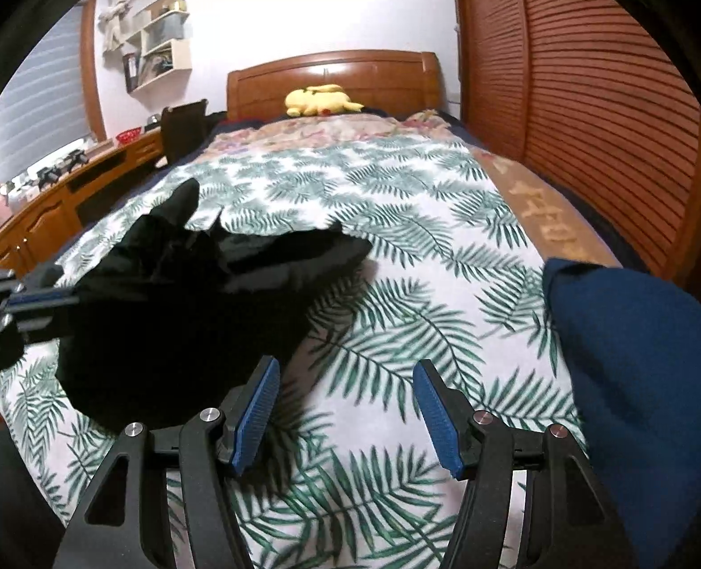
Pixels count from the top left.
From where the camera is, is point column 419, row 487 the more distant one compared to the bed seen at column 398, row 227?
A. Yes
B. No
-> B. No
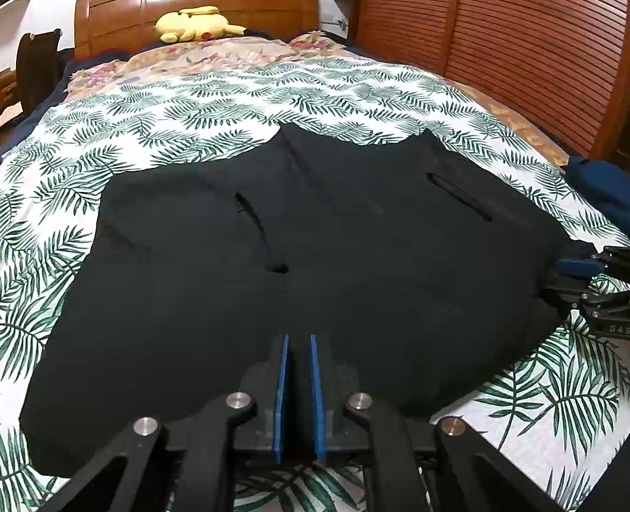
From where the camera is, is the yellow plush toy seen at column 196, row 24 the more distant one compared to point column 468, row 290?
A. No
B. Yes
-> B. Yes
